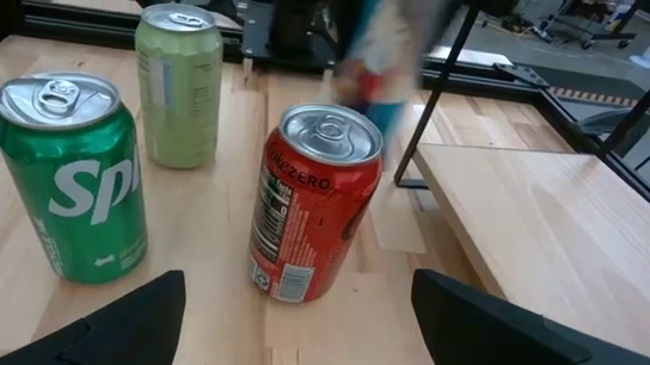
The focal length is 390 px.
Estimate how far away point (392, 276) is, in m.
0.297
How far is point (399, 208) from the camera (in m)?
0.354
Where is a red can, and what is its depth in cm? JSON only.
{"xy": [322, 154], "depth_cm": 18.5}
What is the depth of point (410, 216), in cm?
34.8
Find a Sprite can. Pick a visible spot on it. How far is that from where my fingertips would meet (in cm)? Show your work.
Where the fingertips would meet: at (305, 283), depth ≈ 10.9 cm
Sprite can: at (67, 141), depth ≈ 18.0 cm
Forward = object depth − fingertip depth = 18.0 − 10.9 = 7.1 cm
Right of the fingertips ≈ -10.4 cm
Down from the fingertips ≈ -5.4 cm
Total distance = √(forward² + right² + down²) = √(7.1² + (-10.4)² + (-5.4)²) = 13.7 cm
